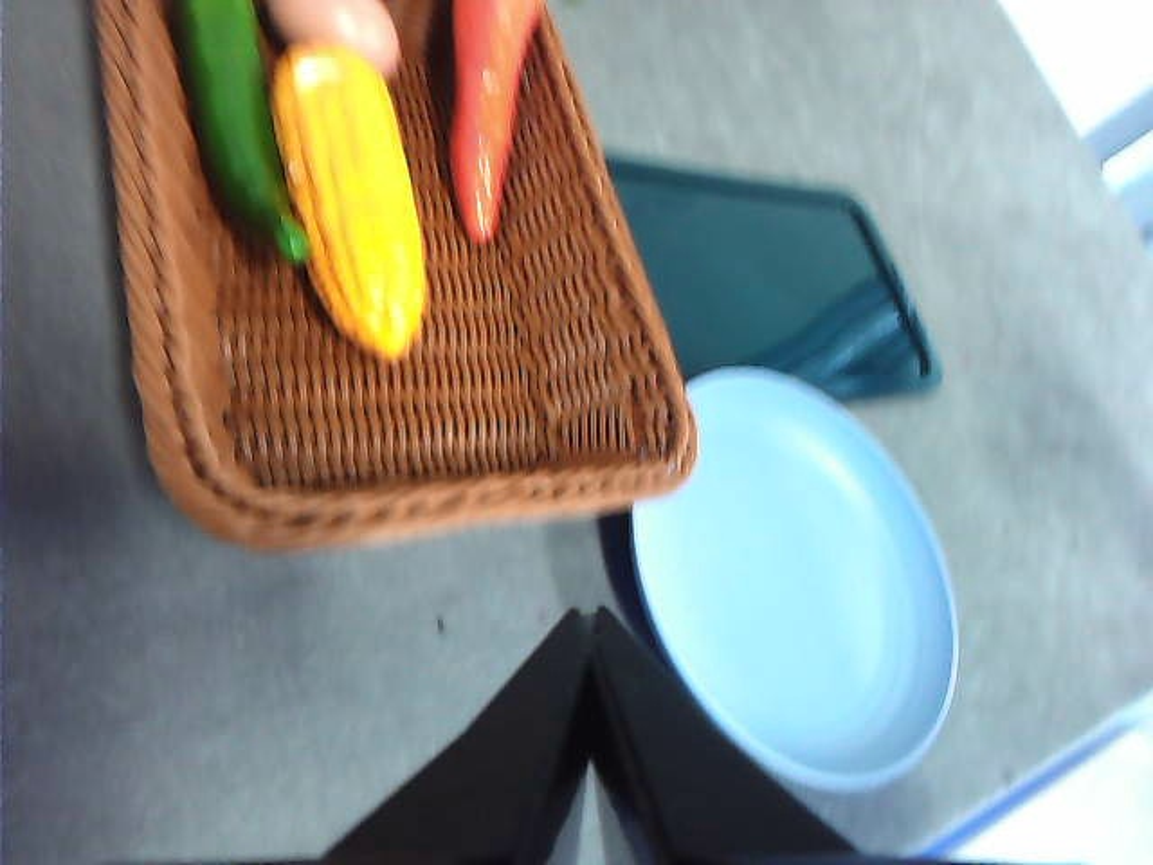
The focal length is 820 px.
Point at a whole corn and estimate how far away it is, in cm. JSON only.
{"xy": [352, 190], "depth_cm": 30.3}
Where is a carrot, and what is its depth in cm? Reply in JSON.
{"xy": [489, 100], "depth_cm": 37.3}
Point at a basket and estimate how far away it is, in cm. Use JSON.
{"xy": [453, 399], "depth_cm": 34.4}
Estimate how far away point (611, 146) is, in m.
0.489
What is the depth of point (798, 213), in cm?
55.9
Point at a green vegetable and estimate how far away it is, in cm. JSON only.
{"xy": [236, 118], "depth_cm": 31.2}
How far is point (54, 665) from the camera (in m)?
0.246
